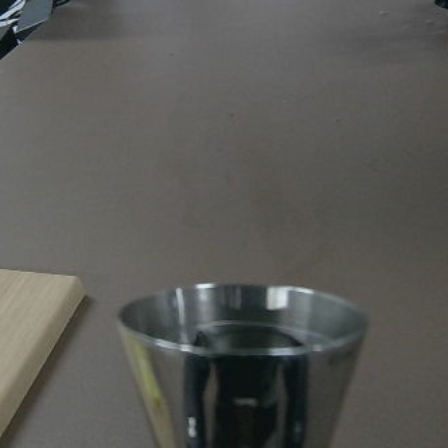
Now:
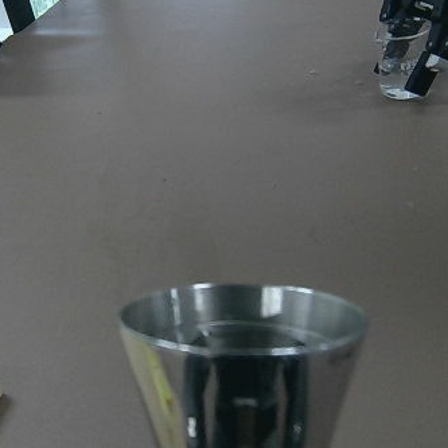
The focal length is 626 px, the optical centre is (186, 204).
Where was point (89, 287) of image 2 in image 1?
[161, 208]
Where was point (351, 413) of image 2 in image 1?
[399, 319]
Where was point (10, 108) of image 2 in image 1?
[86, 50]
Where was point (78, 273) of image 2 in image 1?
[151, 197]
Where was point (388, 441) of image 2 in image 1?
[432, 343]
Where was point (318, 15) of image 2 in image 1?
out of view
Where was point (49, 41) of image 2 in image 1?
out of view
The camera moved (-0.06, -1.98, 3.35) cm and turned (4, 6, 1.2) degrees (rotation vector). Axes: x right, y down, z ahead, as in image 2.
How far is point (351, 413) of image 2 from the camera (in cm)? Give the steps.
Match in image 1: (399, 319)
Lens distortion: small
Without the rotation = (399, 319) rotated by (-4, -6, -1.2) degrees = (333, 357)
Parallax in y = 357 − 413 = -56 px
Pixels from centre = 357 − 204 = 153 px
Depth = (focal length × move down − pixels from centre × move ahead) ÷ parallax = (626 × (-1.98) − 153 × 3.35) ÷ (-56) = (-1239.48 − 512.55) ÷ (-56) = -1752.03 ÷ (-56) = 31.3 cm
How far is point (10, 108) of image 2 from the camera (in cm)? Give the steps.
Match in image 1: (86, 50)
Lens distortion: small
Without the rotation = (86, 50) rotated by (-4, -6, -1.2) degrees = (17, 96)
Parallax in y = 96 − 108 = -12 px
Pixels from centre = 96 − 204 = -108 px
Depth = (focal length × move down − pixels from centre × move ahead) ÷ parallax = (626 × (-1.98) − (-108) × 3.35) ÷ (-12) = (-1239.48 − (-361.8)) ÷ (-12) = -877.68 ÷ (-12) = 73.1 cm
